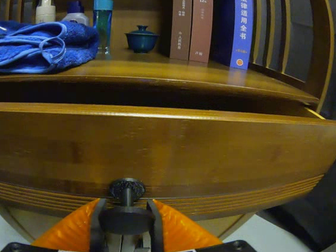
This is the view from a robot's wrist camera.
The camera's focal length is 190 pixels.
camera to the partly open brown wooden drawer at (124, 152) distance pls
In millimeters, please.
Along the camera's viewing axis, the partly open brown wooden drawer at (124, 152) is 122 mm out.
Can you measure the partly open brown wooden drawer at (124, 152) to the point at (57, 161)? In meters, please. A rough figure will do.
The distance of the partly open brown wooden drawer at (124, 152) from the point at (57, 161) is about 0.05 m.
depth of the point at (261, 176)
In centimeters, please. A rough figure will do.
The z-distance from the camera to the point at (261, 176) is 16 cm.
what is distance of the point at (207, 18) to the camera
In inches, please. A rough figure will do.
In this image, the depth of the point at (207, 18) is roughly 12 in.
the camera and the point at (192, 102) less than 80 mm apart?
no
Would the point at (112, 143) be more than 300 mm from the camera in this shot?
no
